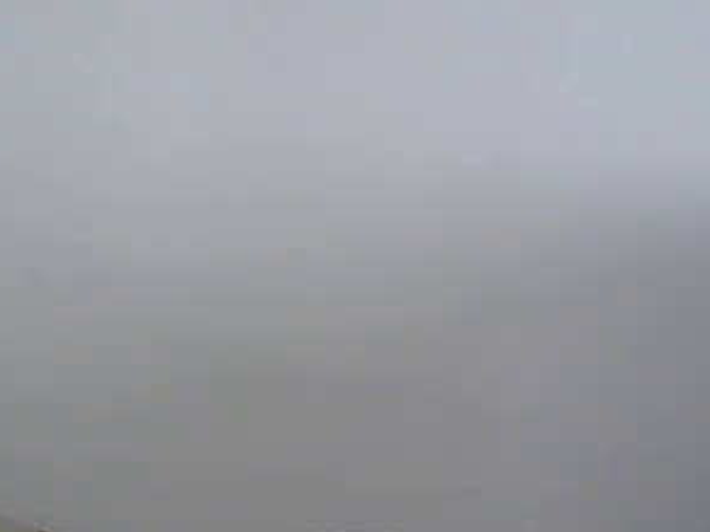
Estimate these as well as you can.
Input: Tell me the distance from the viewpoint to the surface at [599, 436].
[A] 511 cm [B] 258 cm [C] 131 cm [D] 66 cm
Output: D
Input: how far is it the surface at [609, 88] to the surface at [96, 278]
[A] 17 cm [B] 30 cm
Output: B
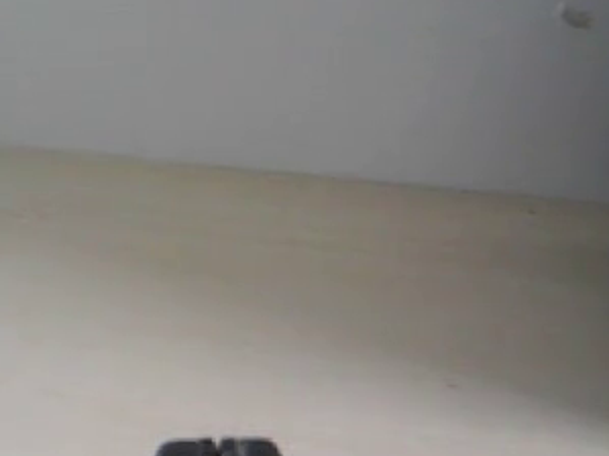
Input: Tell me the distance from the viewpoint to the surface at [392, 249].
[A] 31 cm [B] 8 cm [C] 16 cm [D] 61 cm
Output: D
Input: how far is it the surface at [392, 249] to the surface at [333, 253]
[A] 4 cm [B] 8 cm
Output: A
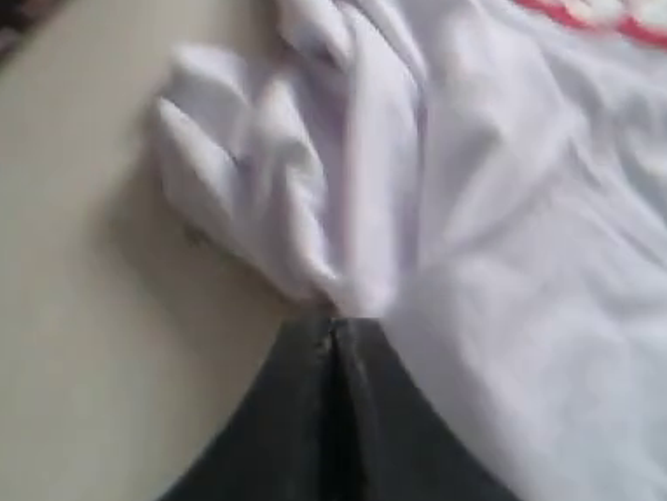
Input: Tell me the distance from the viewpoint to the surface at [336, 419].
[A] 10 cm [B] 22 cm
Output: A
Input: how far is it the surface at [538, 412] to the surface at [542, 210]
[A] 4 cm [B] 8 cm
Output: B
